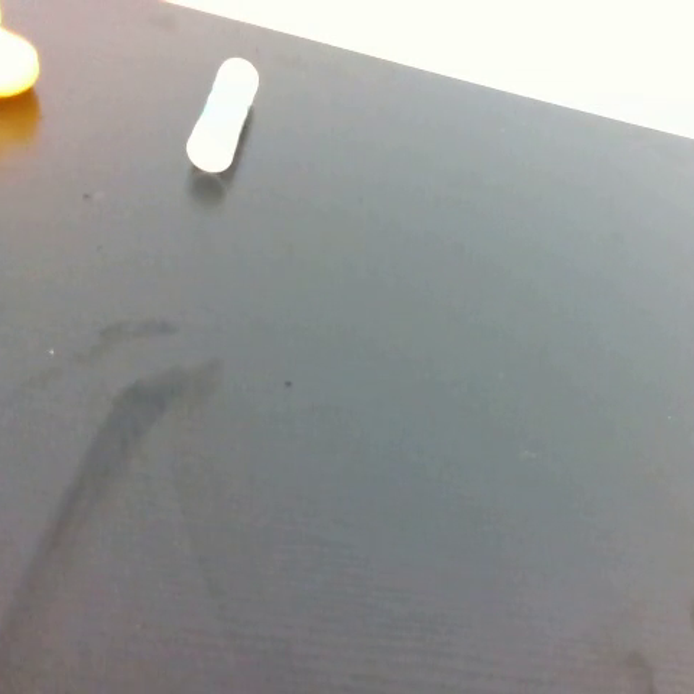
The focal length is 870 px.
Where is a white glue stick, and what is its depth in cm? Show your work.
Position in the image: (223, 114)
Endpoints: (201, 111), (246, 127)
Size in the image = sqrt((246 - 201)^2 + (127 - 111)^2) = 48 px
Actual size: about 2.3 cm
Distance = focal length * actual size / size in the image = 870 * 2.3 / 48 = 41.7 cm
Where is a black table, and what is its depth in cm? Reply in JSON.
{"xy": [459, 378], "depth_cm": 35.2}
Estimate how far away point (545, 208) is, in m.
0.48
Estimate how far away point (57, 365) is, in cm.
30.2
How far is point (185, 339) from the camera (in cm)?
32.8
